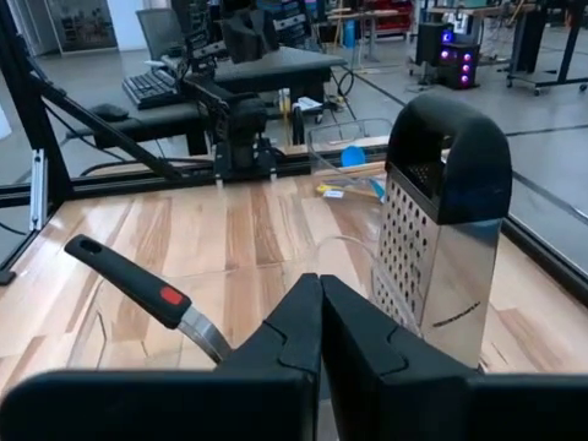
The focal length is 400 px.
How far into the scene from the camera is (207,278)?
532 mm

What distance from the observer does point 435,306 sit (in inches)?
13.01

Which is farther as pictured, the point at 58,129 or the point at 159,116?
the point at 159,116

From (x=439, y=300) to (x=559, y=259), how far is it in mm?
274

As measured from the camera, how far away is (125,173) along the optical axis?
0.825 meters

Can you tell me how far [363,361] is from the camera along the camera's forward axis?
64 millimetres

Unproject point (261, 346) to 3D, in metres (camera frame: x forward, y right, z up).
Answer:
(0.065, -0.005, -0.021)

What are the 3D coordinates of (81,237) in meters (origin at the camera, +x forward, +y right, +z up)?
(0.344, -0.188, -0.015)

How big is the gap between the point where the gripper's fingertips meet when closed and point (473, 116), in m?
0.222

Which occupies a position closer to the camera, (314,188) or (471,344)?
(471,344)

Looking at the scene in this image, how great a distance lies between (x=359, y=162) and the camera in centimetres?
70.7

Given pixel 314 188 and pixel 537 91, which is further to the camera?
pixel 537 91

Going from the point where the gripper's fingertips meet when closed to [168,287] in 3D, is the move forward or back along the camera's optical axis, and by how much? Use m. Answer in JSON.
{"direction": "forward", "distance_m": 0.235}

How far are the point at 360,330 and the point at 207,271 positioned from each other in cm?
49.4

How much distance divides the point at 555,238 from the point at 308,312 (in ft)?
8.012

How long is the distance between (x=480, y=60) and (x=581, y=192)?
3414mm

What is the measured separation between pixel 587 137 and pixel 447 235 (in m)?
3.825

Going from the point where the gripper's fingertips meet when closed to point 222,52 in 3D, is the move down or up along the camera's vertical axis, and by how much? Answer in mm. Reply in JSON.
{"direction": "up", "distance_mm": 268}

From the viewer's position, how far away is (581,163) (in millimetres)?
2870

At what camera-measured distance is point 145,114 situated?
3.451ft

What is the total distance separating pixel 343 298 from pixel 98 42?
592.7cm

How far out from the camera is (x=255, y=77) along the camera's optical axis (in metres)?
1.098

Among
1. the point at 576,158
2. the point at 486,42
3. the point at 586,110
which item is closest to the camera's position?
the point at 576,158

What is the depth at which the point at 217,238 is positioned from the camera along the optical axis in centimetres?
61.7

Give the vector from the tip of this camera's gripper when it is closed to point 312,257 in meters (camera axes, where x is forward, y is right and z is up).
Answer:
(0.451, 0.019, -0.033)

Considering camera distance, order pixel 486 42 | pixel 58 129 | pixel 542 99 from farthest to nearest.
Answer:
1. pixel 486 42
2. pixel 542 99
3. pixel 58 129

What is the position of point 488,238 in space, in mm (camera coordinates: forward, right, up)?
(302, 145, -13)
